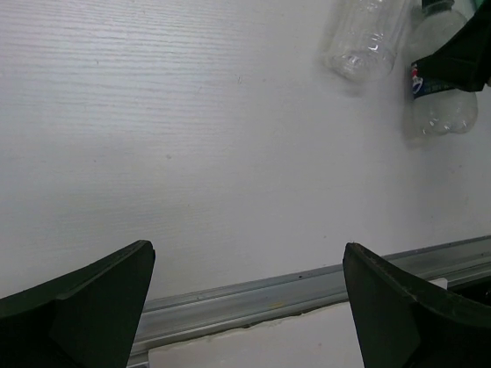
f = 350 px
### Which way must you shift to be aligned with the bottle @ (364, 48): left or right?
Looks like right.

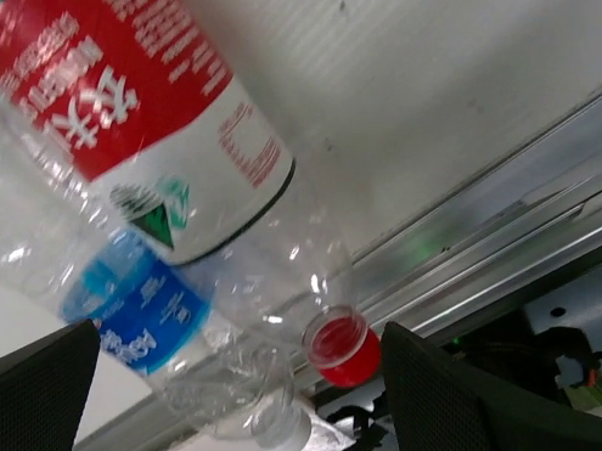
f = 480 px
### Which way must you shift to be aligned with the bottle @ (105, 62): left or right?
Looks like left.

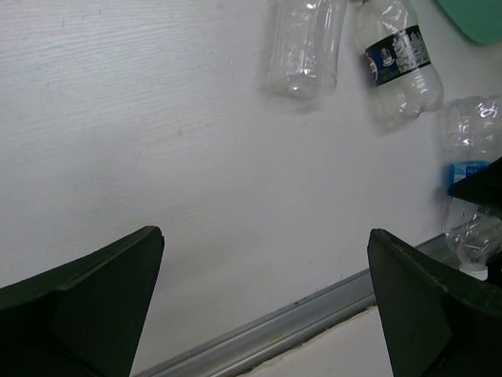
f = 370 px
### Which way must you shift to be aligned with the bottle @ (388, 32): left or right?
Looks like right.

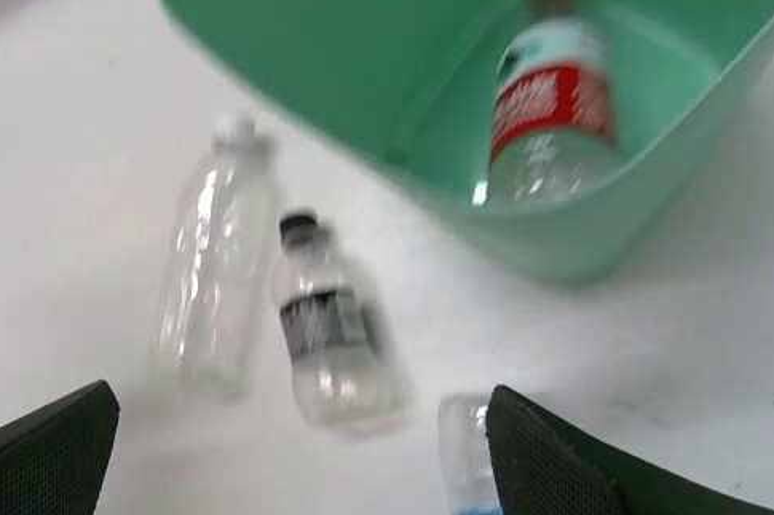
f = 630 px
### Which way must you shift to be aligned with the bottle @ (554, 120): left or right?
Looks like right.

